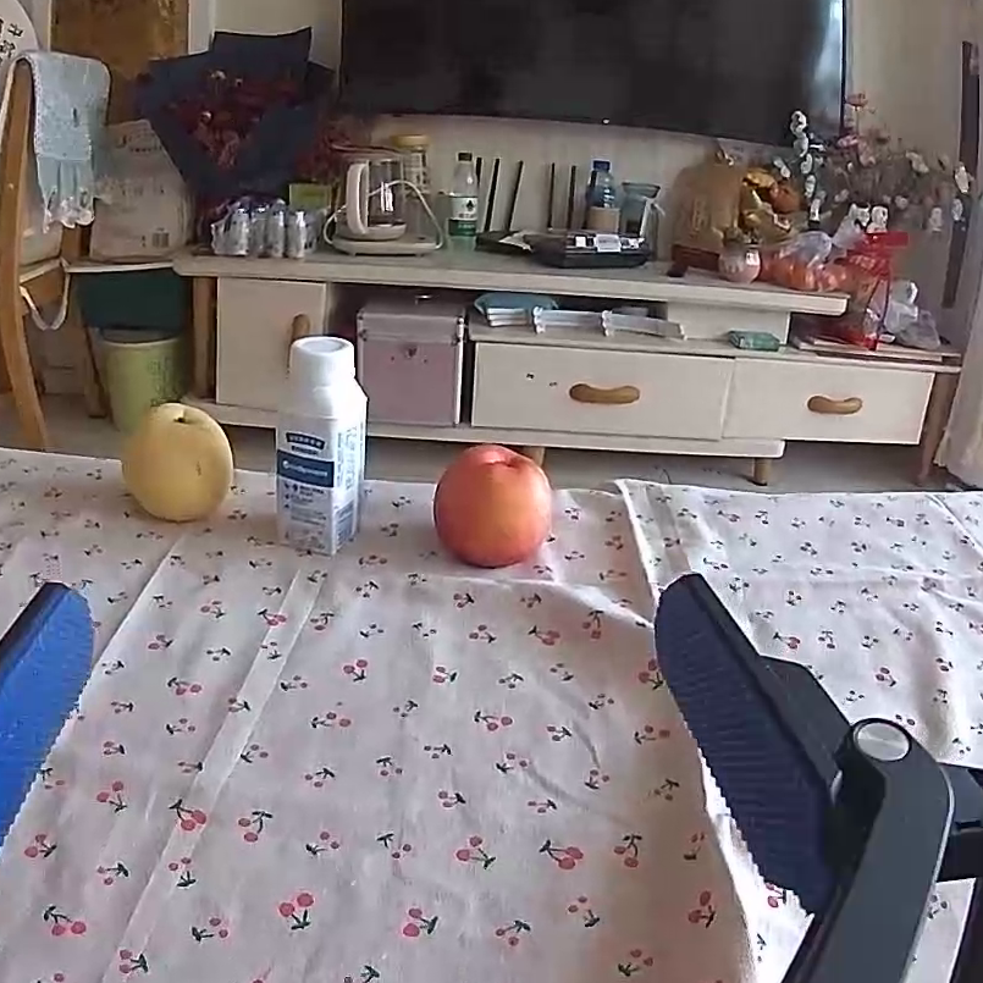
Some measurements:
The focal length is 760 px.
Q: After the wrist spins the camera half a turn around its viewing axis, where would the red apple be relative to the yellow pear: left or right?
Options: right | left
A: left
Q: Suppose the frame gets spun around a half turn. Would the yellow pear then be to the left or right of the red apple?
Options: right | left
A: right
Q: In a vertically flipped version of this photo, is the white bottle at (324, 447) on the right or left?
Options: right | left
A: left
